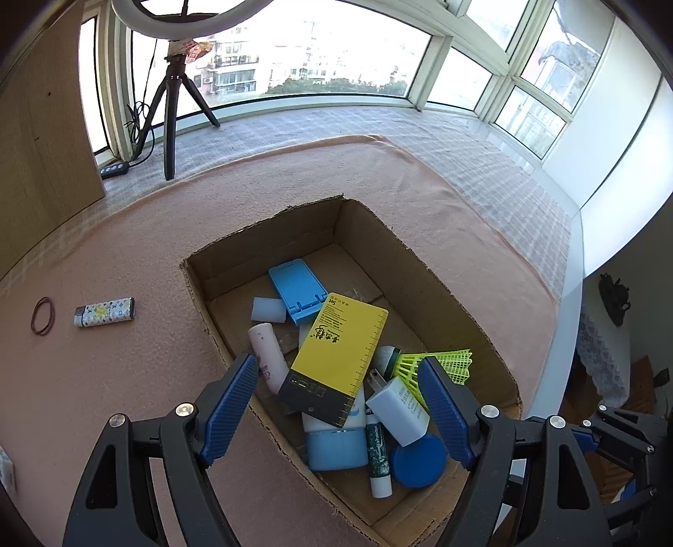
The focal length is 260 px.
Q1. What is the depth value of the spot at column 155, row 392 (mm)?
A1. Looks like 164 mm.

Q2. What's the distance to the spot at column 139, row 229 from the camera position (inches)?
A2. Estimated at 9.5 in.

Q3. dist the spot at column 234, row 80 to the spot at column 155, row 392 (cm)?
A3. Close to 57.4 cm.

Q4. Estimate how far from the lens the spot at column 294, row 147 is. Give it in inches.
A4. Depth: 15.2 in.

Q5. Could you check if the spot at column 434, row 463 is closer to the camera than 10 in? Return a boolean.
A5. True

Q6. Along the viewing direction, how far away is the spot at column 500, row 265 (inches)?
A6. Looks like 13.8 in.

